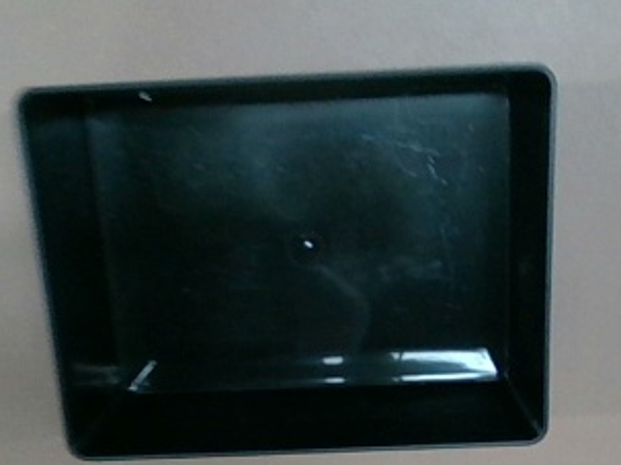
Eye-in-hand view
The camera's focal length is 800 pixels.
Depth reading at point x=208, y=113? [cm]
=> 58.7 cm.
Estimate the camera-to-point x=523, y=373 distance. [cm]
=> 54.8 cm.
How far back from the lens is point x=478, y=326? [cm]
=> 59.8 cm.
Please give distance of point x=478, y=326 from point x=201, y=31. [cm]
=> 29.3 cm.
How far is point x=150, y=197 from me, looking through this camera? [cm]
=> 60.2 cm.
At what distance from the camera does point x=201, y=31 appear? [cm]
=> 57.9 cm.
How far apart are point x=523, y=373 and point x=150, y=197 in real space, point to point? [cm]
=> 30.1 cm.
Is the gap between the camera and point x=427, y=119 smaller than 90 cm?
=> Yes.
